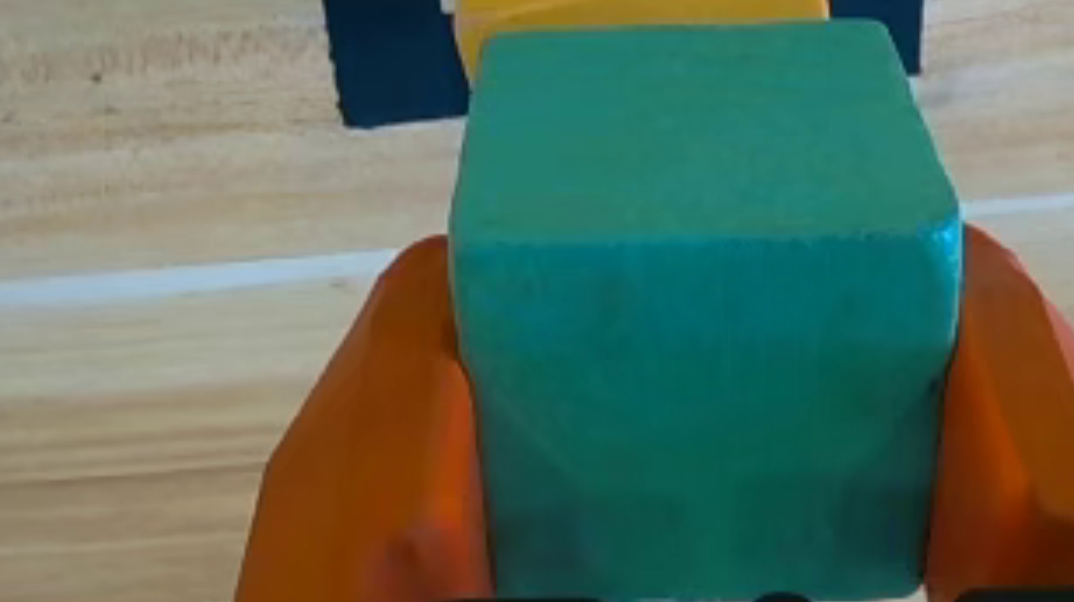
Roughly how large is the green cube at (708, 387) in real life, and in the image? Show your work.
Actual span ~ 5.5 cm
Edge pixels: (702, 28), (713, 595)
Apparent span = sqrt((713 - 702)**2 + (595 - 28)**2) = 567 px
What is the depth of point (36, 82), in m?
0.241
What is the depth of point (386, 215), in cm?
25.6
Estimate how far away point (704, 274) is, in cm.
11.2
